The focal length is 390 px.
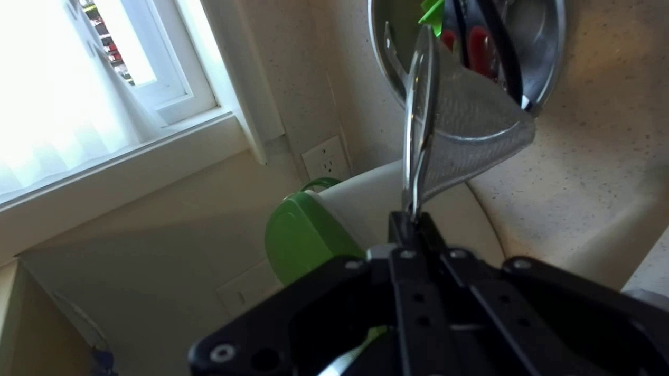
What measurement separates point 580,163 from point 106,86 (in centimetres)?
57.1

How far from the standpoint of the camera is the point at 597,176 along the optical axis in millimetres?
349

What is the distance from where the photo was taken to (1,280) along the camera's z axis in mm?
439

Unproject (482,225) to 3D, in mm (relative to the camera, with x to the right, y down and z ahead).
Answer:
(183, 46, 478)

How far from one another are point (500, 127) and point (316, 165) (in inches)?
20.86

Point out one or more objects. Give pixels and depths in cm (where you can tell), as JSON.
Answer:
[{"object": "silver bowl", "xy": [547, 53]}, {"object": "window", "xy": [167, 77]}, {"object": "strainer", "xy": [471, 114], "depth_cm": 15.8}]

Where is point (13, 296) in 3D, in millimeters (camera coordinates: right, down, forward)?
(-339, 115, 412)

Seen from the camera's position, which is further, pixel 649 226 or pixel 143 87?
pixel 143 87

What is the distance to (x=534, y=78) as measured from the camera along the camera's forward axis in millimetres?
285

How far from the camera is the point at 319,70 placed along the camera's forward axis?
0.633 meters

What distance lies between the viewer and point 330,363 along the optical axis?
0.364 ft

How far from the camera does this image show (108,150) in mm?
548

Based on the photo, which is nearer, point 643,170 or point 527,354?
point 527,354

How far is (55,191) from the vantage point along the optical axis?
0.489 meters

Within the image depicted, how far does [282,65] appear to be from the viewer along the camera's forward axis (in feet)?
1.958

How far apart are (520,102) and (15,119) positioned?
578 mm

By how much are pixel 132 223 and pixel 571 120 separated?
549mm

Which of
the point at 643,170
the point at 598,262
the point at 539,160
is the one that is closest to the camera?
the point at 598,262
